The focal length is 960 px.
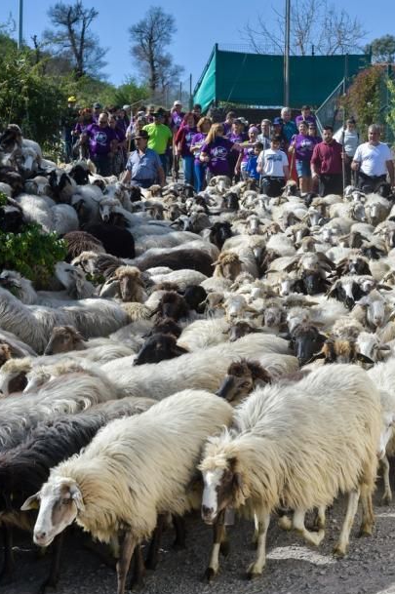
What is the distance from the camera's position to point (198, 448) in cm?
591

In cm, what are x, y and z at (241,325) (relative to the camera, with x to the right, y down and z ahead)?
(42, 27, 905)

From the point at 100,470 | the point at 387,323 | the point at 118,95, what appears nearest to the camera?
the point at 100,470

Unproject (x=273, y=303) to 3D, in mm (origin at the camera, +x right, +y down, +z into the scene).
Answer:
(797, 72, 10004)

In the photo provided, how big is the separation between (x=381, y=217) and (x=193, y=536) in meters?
11.0

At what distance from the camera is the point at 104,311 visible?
10.4m

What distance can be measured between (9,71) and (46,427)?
52.8 feet

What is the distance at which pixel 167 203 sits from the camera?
17933mm

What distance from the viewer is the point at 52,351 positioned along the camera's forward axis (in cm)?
891

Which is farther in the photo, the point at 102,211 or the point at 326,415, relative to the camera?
the point at 102,211

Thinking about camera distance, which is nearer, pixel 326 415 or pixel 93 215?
pixel 326 415

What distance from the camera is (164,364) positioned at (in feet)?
25.1

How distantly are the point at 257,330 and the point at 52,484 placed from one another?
4265 millimetres

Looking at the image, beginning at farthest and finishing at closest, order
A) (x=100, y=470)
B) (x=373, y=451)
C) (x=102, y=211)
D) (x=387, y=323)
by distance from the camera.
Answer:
1. (x=102, y=211)
2. (x=387, y=323)
3. (x=373, y=451)
4. (x=100, y=470)

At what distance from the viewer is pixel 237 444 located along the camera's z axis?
18.6 feet

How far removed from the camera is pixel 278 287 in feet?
38.2

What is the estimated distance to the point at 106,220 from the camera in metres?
15.0

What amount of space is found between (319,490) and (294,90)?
79.6 ft

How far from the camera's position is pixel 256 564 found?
18.8 feet

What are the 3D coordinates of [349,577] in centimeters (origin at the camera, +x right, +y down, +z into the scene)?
(90, 166, 560)

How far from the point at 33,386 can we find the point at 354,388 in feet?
7.88

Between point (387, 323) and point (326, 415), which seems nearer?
point (326, 415)

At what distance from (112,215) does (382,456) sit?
9.11 metres
